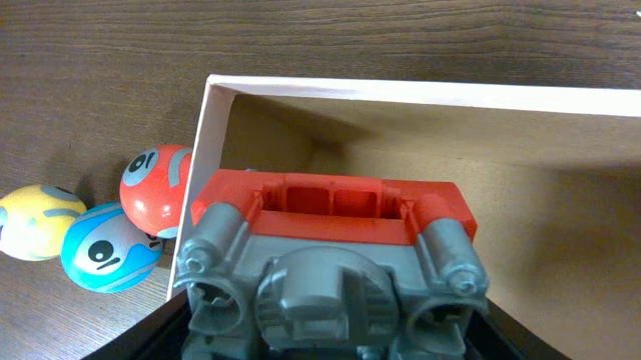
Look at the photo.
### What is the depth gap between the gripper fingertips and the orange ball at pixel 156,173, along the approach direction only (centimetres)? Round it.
The orange ball at pixel 156,173 is 10 cm ahead.

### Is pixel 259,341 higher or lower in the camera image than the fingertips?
In the camera image, pixel 259,341 appears lower than the fingertips.

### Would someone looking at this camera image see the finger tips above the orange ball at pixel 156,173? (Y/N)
N.

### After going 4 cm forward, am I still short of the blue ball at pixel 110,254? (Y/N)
Y

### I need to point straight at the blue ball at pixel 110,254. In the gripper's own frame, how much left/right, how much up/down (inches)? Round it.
Move the gripper 5 in left and 2 in down.

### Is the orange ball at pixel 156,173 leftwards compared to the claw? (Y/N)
Y

